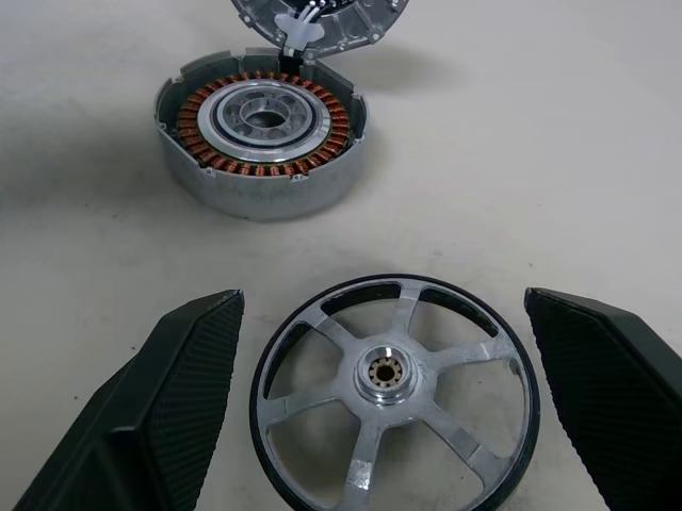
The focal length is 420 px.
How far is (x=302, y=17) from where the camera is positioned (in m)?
0.195

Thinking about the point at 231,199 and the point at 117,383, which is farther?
the point at 231,199

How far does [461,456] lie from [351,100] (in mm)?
157

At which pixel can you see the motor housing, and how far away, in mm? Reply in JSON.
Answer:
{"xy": [261, 131], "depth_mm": 180}

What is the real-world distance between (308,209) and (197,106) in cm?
7.0

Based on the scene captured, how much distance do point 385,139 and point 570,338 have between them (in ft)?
0.483

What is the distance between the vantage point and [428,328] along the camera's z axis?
15.1cm

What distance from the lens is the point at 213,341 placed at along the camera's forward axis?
82 millimetres

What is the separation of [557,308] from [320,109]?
0.465ft

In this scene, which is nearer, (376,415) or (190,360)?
(190,360)

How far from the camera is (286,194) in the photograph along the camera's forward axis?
0.167m

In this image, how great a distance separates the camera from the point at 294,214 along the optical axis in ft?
0.580

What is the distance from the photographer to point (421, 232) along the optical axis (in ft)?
0.580

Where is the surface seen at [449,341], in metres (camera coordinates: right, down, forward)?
(0.039, 0.030, 0.149)

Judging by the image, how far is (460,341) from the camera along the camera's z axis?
0.488ft

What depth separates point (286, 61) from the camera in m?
0.207

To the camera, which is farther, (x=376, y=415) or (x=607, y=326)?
(x=376, y=415)

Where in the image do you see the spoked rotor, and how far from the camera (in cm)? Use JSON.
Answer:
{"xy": [394, 400], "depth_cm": 11.5}

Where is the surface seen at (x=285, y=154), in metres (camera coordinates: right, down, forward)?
(-0.022, -0.043, 0.175)
